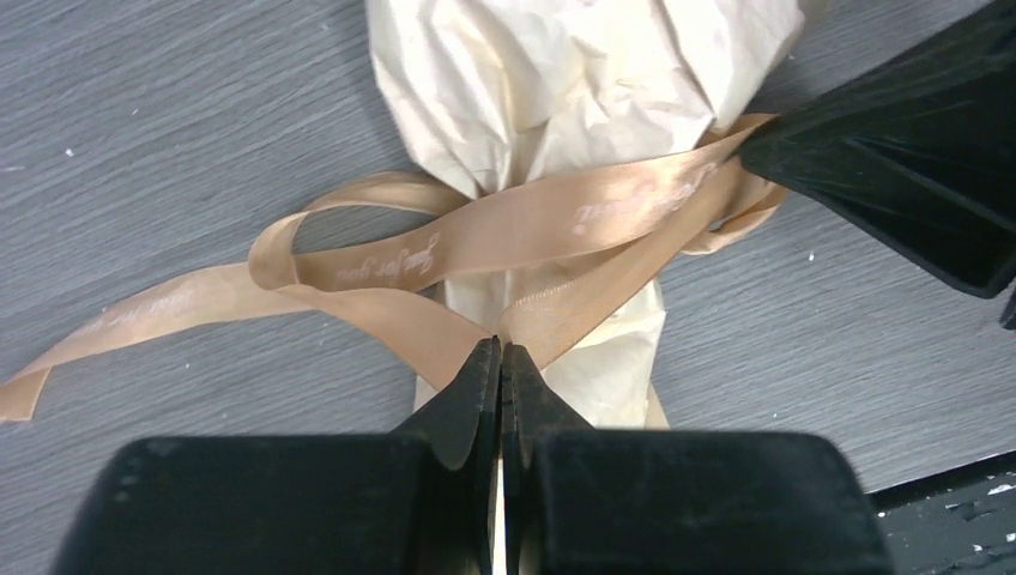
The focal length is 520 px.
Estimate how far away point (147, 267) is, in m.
0.239
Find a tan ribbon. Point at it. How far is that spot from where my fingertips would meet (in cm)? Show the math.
Where the fingertips would meet: pixel (496, 352), depth ≈ 14.9 cm
Tan ribbon: pixel (602, 215), depth ≈ 16.1 cm
Forward = object depth − fingertip depth = 16.1 − 14.9 = 1.2 cm
Right of the fingertips ≈ 3.3 cm
Down from the fingertips ≈ -4.1 cm
Total distance = √(forward² + right² + down²) = √(1.2² + 3.3² + (-4.1)²) = 5.4 cm
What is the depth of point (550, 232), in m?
0.166
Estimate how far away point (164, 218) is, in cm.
23.4
